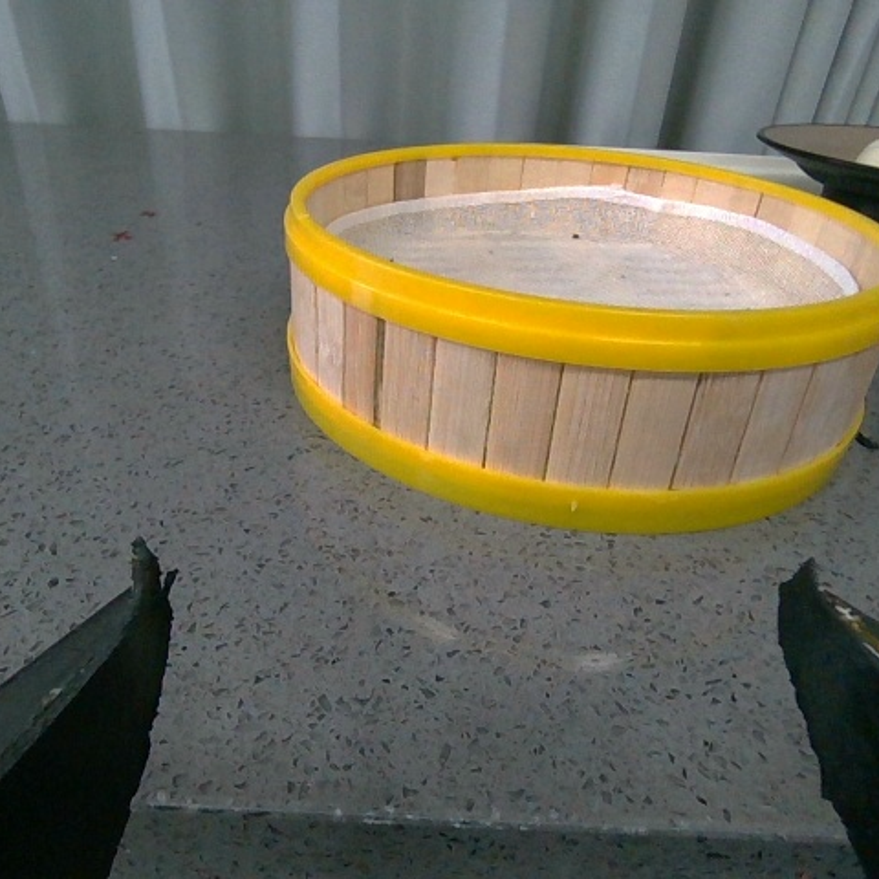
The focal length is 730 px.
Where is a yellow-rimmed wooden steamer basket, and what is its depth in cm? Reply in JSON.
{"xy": [535, 407], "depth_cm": 19.7}
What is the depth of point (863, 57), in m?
0.66
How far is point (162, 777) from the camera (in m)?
0.14
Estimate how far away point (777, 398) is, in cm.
19.7
